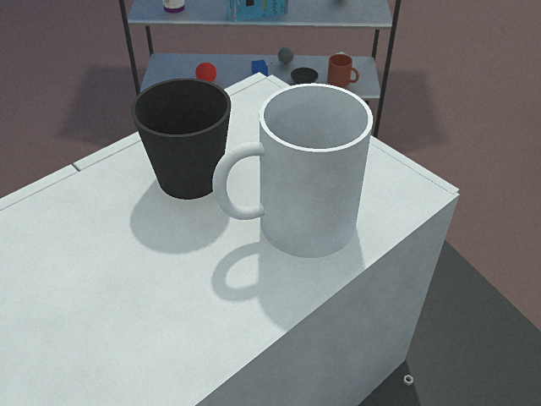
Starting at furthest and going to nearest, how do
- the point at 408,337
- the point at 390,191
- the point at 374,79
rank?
the point at 374,79 → the point at 408,337 → the point at 390,191

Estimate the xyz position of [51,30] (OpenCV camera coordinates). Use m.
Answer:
(-1.014, -0.799, 2.682)

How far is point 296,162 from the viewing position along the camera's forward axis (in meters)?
0.378

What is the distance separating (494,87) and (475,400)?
77.85 inches

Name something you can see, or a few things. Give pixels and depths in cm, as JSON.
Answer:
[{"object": "cup", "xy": [183, 115], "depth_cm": 49.5}]

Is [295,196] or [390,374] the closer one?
[295,196]

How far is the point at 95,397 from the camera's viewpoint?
1.189 ft

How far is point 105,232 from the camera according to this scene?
0.460 m

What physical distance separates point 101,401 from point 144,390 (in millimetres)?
27

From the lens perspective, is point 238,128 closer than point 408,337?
Yes

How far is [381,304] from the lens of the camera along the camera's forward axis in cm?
51.0

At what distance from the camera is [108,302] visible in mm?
413

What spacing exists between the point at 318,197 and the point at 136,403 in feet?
0.578

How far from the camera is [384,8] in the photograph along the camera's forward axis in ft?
5.802

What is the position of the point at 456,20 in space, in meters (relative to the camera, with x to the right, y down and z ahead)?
(0.885, -0.869, 2.767)

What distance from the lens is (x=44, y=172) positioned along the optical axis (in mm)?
1995

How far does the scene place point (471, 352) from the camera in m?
0.696

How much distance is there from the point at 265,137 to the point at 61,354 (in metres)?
0.197
